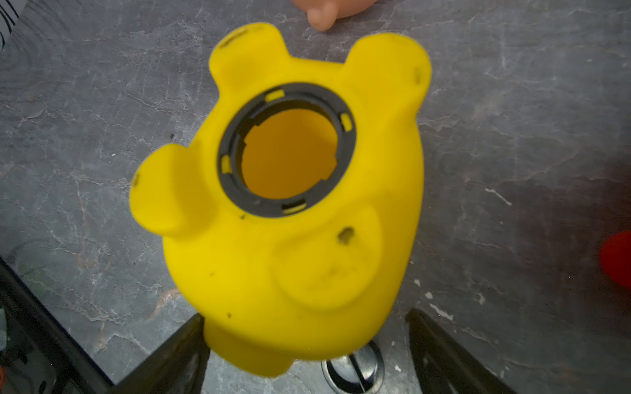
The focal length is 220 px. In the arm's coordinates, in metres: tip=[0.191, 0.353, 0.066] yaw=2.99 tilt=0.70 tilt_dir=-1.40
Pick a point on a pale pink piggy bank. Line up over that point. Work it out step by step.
Pale pink piggy bank: at (323, 17)
Spot straight below the gripper: (330, 293)
Error right in the picture ~ 0.001 m
Error up in the picture ~ 0.169 m
Picture right, in the arm's axes = (cos(yaw), sin(yaw)) = (cos(2.99), sin(2.99)) = (-0.989, 0.151)
Picture up, in the arm's axes = (-sin(yaw), cos(yaw)) = (-0.151, -0.989)
Move = error right * picture right + error up * picture up = 0.001 * (-0.989, 0.151) + 0.169 * (-0.151, -0.989) = (-0.027, -0.167) m
Target = tip + move = (0.191, 0.353) + (-0.027, -0.167) = (0.164, 0.186) m
Length of the move = sqrt((-0.027)**2 + (-0.167)**2) = 0.169 m
Lined up before moving (within 0.02 m)? 0.169 >= 0.02, so no
